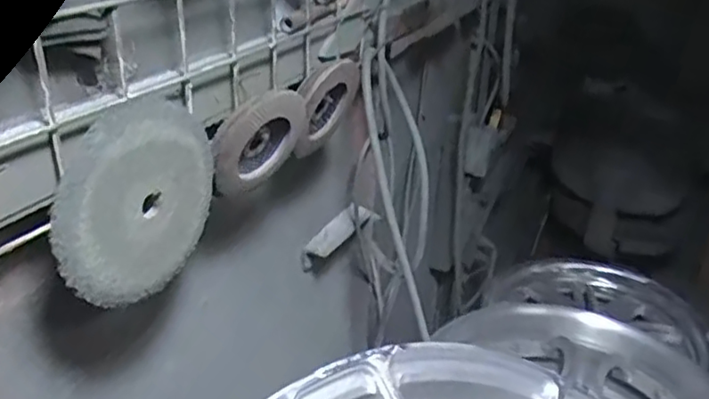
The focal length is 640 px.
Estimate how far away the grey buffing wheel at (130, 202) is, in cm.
40.4
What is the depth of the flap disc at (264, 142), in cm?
48.9
